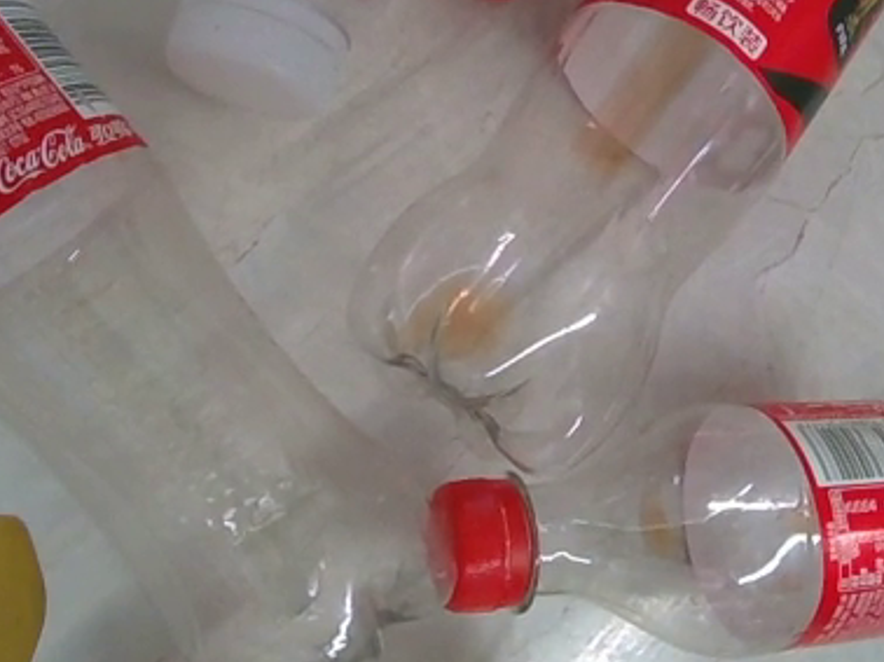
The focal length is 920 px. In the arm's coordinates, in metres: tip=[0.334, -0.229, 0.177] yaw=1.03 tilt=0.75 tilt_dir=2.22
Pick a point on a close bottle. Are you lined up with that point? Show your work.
Close bottle: at (522, 284)
Where the gripper would land, going straight down: (327, 494)
Gap right in the image ≈ 0.043 m
Gap up in the image ≈ 0.045 m
Image right, in the arm's axes = (cos(yaw), sin(yaw)) = (cos(1.03), sin(1.03)) = (0.515, 0.857)
Image up, in the arm's axes = (-sin(yaw), cos(yaw)) = (-0.857, 0.515)
Move = gap right × image right + gap up × image up = 0.043 × (0.515, 0.857) + 0.045 × (-0.857, 0.515) = (-0.016, 0.060) m
Goal = tip + move = (0.334, -0.229) + (-0.016, 0.060) = (0.318, -0.169) m
Length of the move = √((-0.016)² + 0.060²) = 0.062 m
Lined up (within 0.02 m)? 0.062 ≥ 0.02, so no
